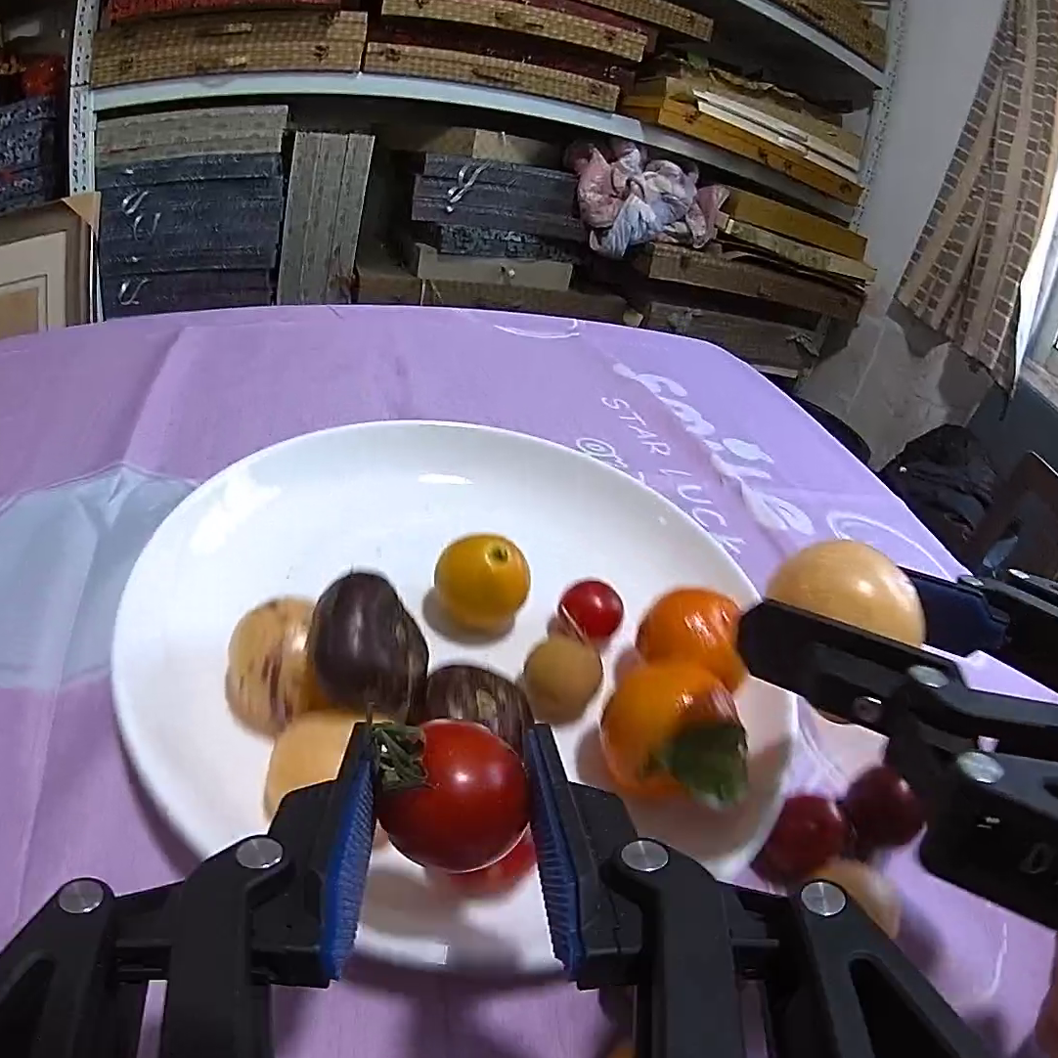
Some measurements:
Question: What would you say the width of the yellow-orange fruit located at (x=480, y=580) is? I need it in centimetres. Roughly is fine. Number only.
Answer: 4

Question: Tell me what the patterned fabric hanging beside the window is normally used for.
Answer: Covering the window

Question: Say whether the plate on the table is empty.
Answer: No, it isn't

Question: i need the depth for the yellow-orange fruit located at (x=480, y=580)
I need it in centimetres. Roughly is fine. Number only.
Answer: 22

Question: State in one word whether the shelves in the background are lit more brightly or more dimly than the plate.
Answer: Dimly

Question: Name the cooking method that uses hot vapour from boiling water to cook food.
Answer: Steaming

